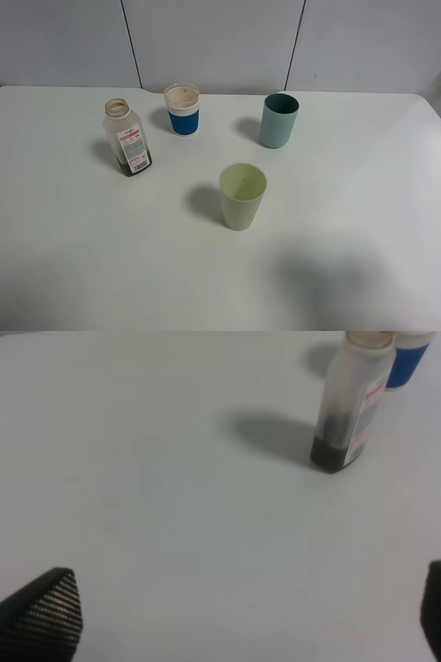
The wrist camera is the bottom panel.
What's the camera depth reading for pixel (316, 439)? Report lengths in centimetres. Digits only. 41.0
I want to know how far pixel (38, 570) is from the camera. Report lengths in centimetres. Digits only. 35.2
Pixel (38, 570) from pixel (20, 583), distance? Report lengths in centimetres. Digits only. 1.6
